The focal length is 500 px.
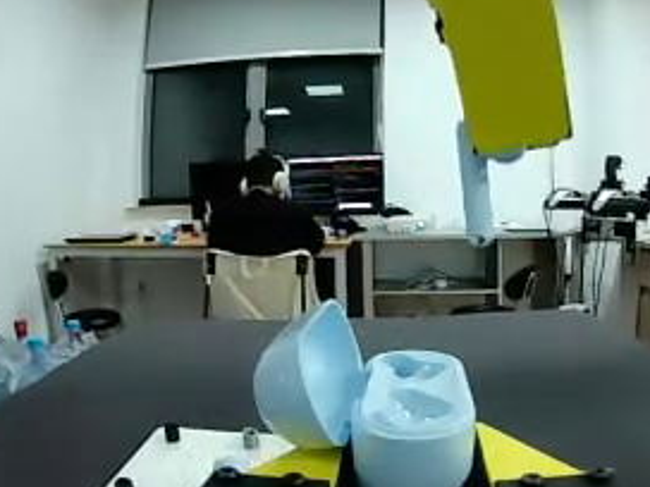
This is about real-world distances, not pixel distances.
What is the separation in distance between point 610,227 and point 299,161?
181.0 cm

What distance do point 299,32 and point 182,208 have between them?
132.0 centimetres

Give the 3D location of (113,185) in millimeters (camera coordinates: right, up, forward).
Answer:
(-1400, 373, 3091)

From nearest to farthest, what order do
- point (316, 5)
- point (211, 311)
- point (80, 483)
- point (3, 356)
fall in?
1. point (80, 483)
2. point (3, 356)
3. point (211, 311)
4. point (316, 5)

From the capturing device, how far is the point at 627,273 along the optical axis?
1.838 m

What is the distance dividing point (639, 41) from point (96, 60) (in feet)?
11.216

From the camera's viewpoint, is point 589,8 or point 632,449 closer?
point 632,449

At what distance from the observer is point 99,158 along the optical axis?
9.968 ft

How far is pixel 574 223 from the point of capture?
7.297 ft

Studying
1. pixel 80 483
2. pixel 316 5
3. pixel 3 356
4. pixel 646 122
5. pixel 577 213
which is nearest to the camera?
pixel 80 483

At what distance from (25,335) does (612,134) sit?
3115mm

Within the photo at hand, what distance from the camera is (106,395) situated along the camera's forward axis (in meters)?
0.422

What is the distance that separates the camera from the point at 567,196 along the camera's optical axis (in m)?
2.149

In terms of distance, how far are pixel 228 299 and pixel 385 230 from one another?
0.820 m

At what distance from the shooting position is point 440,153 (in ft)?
9.213

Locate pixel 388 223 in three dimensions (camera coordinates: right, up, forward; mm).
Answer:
(288, 93, 2288)

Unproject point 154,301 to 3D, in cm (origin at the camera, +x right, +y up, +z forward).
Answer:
(-101.6, -34.0, 284.3)

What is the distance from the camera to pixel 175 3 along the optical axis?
10.025 feet

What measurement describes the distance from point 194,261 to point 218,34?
146.2cm

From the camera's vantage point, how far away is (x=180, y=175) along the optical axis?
3202mm

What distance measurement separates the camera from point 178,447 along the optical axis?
322 millimetres

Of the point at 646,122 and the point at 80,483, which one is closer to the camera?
the point at 80,483

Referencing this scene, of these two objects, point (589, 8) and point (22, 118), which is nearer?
point (22, 118)
